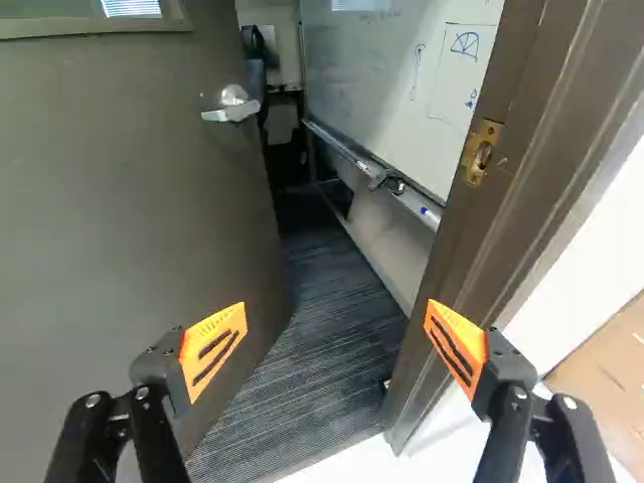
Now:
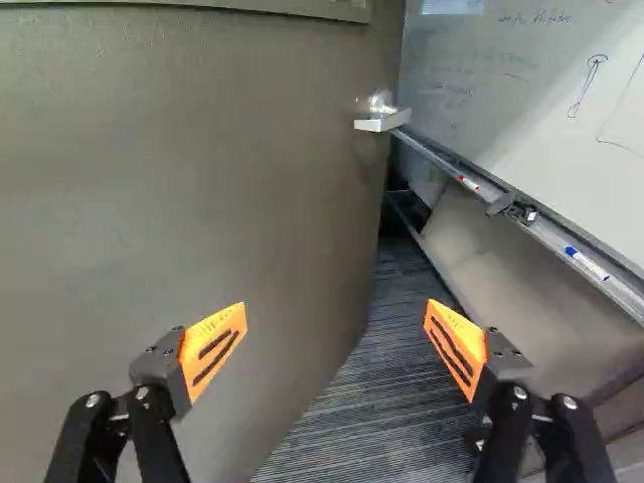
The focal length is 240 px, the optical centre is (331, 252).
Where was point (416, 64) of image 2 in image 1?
[315, 60]
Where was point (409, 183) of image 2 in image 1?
[337, 173]
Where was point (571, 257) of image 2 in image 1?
[423, 215]
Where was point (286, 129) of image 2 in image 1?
[120, 124]
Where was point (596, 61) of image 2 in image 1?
[419, 50]
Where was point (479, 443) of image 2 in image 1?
[389, 384]
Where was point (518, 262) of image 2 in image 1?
[410, 228]
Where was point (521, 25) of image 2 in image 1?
[374, 22]
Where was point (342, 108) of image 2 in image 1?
[186, 102]
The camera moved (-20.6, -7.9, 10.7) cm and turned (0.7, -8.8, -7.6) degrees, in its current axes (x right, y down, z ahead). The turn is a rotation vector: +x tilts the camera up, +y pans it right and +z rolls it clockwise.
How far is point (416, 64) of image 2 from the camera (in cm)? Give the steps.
Match in image 1: (315, 60)
Lens distortion: small
Corrected for the turn = (315, 60) rotated by (-0.7, 8.8, 7.6) degrees = (377, 65)
Shift in x = 377 - 416 = -39 px
Pixels from centre = 377 - 331 = 46 px
Depth = (focal length * move right - pixels from centre * move ahead) / shift = (240 * (-20.6) - 46 * 10.7) / (-39) = (-4944 - 492.2) / (-39) = -5436.2 / (-39) = 139.4 cm
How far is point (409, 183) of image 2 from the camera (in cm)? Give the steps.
Match in image 1: (337, 173)
Lens distortion: small
Corrected for the turn = (337, 173) rotated by (-0.7, 8.8, 7.6) degrees = (385, 179)
Shift in x = 385 - 409 = -24 px
Pixels from centre = 385 - 331 = 54 px
Depth = (focal length * move right - pixels from centre * move ahead) / shift = (240 * (-20.6) - 54 * 10.7) / (-24) = (-4944 - 577.8) / (-24) = -5521.8 / (-24) = 230.1 cm
